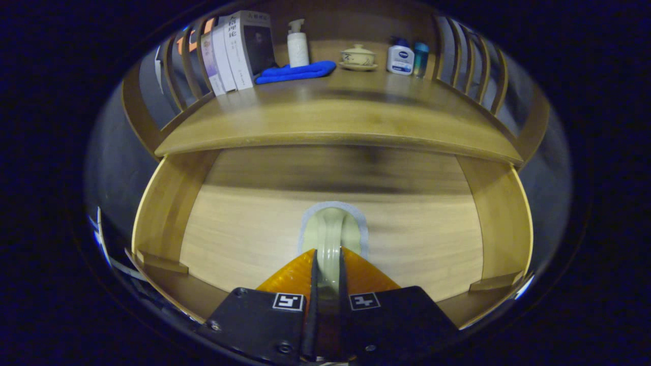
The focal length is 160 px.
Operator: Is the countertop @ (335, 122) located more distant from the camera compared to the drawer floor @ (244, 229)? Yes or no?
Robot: no
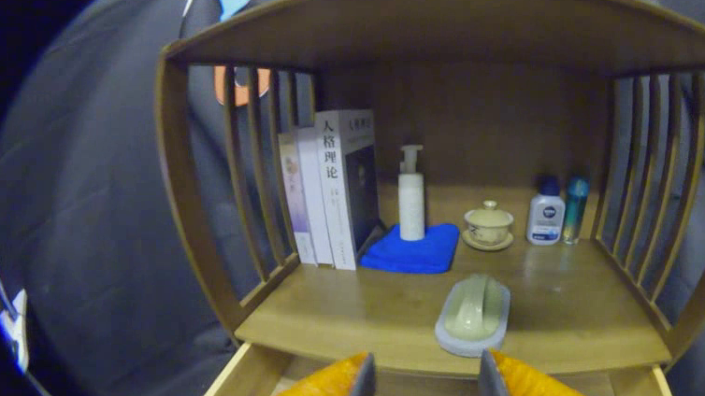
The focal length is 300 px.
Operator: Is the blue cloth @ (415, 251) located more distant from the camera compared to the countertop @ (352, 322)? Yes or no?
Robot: yes
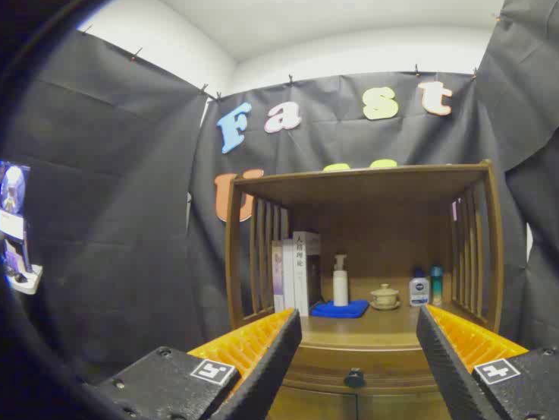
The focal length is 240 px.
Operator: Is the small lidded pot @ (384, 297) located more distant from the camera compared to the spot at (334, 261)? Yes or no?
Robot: no
